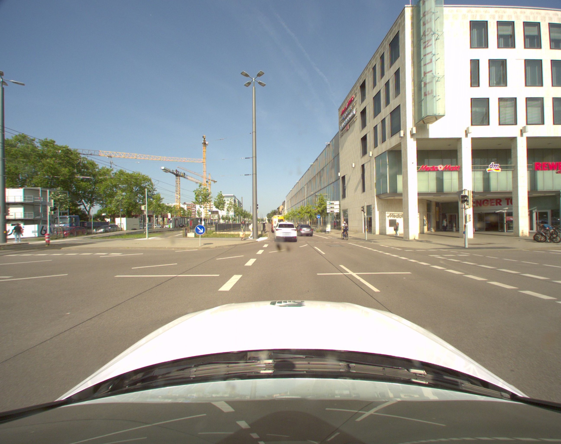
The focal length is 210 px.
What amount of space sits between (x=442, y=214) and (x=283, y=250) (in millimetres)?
31219

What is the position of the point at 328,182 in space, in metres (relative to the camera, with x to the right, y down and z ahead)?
(9.18, -7.90, 44.19)

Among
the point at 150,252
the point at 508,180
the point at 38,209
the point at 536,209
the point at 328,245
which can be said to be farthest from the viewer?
the point at 38,209

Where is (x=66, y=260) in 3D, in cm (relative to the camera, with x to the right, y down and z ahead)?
(-930, 166, 897)

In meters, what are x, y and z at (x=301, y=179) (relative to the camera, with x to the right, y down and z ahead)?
(6.20, -14.90, 76.78)

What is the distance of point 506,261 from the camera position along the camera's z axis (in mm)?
8355

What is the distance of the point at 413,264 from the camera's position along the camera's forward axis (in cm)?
778

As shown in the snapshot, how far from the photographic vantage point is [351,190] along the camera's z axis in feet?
104

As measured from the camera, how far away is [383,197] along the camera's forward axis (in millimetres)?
23983

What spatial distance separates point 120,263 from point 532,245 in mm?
22469

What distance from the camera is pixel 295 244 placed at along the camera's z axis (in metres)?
15.2

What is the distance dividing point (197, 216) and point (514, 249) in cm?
7491

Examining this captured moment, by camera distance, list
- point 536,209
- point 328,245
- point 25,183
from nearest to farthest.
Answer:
point 328,245
point 536,209
point 25,183

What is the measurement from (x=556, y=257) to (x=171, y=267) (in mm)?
16316

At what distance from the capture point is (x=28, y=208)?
38190 mm

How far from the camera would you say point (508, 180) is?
22.7m

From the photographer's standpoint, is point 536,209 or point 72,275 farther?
point 536,209

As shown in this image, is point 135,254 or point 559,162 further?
point 559,162

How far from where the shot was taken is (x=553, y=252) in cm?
1110

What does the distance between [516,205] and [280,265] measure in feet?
81.4

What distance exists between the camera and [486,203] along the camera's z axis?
2604cm

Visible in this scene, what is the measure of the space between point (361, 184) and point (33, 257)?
2967 centimetres

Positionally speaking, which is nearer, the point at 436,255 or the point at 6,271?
the point at 6,271
